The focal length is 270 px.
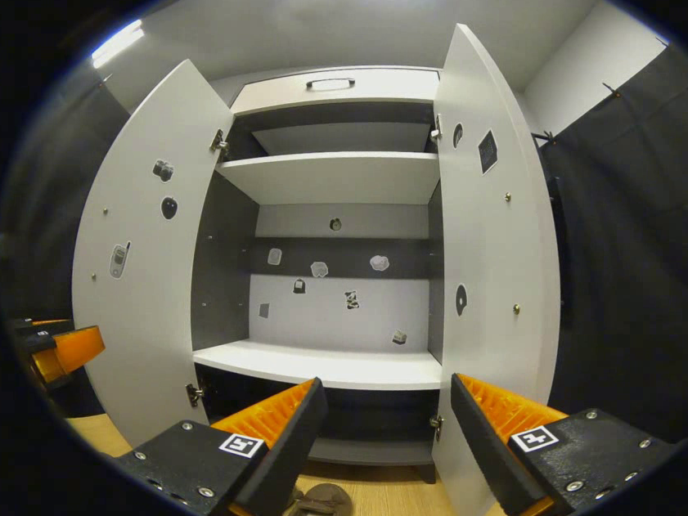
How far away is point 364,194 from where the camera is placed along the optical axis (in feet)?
2.283

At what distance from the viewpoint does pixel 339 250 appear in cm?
75.0

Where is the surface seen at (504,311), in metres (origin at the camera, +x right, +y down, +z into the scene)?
(0.133, 0.052, 0.187)

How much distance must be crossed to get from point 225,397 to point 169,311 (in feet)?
1.022

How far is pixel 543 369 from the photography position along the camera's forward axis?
0.400 ft

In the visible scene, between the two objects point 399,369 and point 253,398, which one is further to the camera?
point 253,398

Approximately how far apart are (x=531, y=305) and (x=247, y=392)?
76.9 cm

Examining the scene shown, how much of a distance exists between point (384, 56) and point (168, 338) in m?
2.659

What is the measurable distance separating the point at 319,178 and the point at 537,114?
2265mm

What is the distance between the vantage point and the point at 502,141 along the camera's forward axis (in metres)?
0.185

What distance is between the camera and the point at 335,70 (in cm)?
54.6

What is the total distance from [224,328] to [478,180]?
2.145ft

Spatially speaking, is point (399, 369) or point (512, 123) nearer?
point (512, 123)

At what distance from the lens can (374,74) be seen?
523 mm

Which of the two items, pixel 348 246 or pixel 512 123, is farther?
pixel 348 246

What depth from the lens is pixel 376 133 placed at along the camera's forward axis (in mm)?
641

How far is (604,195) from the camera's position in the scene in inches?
23.84

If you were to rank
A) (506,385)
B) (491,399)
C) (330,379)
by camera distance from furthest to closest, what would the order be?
(330,379) > (506,385) > (491,399)

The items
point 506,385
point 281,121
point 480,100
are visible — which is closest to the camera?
point 506,385

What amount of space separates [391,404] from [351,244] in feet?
1.768

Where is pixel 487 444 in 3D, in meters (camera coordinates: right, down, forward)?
(0.052, 0.086, 0.067)

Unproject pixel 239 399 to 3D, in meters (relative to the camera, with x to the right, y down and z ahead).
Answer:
(-0.307, 0.439, 0.591)

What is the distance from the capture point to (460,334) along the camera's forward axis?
0.291 meters
